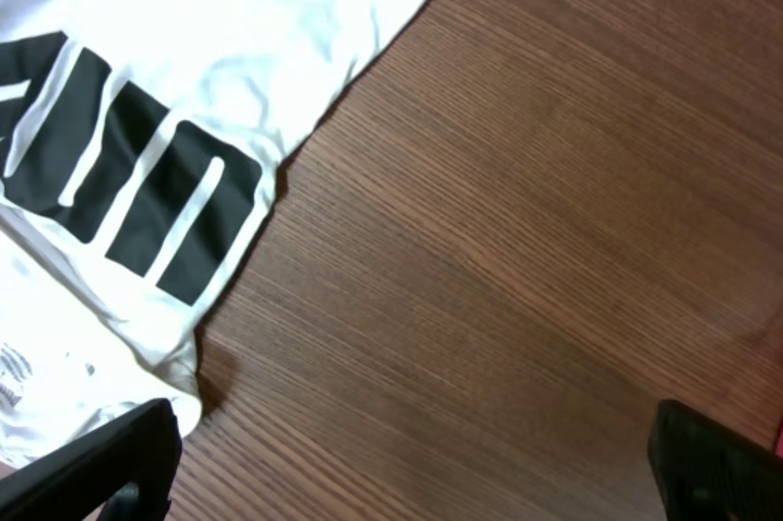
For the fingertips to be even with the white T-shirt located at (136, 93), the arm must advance 16.9 cm.
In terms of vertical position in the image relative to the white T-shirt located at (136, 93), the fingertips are further down.
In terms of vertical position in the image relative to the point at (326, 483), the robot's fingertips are further up.
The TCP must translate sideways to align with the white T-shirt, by 13.4 cm left.
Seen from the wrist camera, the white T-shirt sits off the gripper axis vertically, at 3.8 cm up.
